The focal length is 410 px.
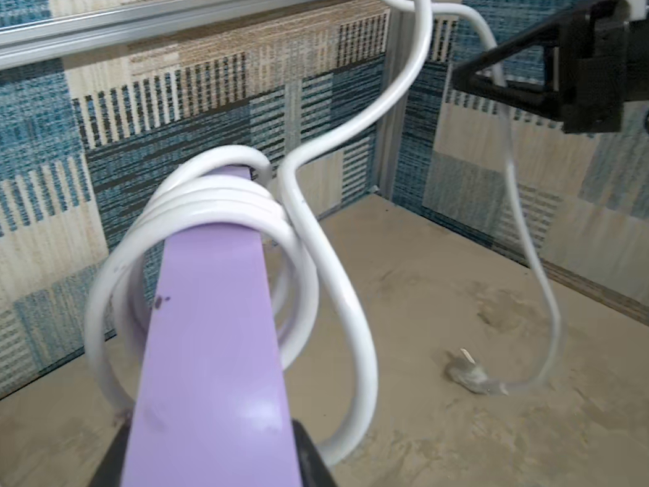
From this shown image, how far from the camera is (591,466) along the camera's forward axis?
50.4 centimetres

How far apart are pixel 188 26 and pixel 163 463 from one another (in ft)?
1.460

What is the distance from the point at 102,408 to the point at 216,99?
15.32 inches

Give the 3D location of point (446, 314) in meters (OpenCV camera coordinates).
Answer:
(0.155, 0.086, 0.639)

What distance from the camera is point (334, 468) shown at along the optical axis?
1.489ft

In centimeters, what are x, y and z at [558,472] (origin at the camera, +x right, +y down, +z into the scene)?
(21.2, 20.2, 49.4)

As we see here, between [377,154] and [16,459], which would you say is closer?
[16,459]

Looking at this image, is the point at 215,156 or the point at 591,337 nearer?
the point at 215,156

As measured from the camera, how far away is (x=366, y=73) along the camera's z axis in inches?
30.05

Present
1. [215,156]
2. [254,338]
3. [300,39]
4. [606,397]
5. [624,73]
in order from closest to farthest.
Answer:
[254,338]
[215,156]
[624,73]
[606,397]
[300,39]

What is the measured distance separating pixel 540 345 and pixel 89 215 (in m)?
0.577

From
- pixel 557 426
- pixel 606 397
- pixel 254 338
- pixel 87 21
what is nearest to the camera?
pixel 254 338

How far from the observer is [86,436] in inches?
16.88

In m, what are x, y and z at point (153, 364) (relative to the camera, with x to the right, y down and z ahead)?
(-0.037, 0.025, 0.087)

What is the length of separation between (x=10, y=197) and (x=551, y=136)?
2.345 feet

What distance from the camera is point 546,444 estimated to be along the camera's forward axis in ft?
1.688

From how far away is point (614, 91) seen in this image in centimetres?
30.3

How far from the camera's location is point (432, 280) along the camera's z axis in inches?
27.19

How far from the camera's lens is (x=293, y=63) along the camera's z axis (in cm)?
61.6

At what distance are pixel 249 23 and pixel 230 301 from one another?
509 mm

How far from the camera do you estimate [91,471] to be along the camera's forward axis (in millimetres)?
403

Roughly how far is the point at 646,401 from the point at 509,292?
0.553ft
